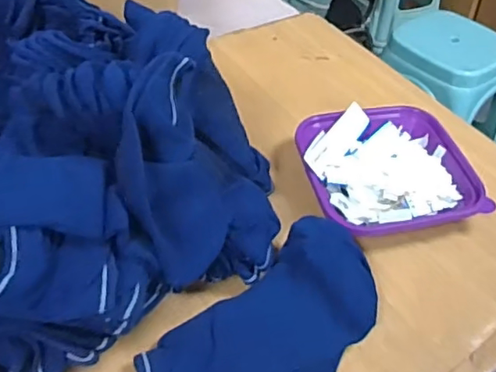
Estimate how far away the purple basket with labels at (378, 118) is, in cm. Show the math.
Edge pixels: (296, 131), (495, 209)
Real size ~ 24.6 cm
Size in pixels = sqrt((495 - 296)**2 + (209 - 131)**2) = 214 px
Focal length ~ 560 px
Depth = focal length * real size / size in pixels = 560 * 24.6 / 214 = 64.4 cm
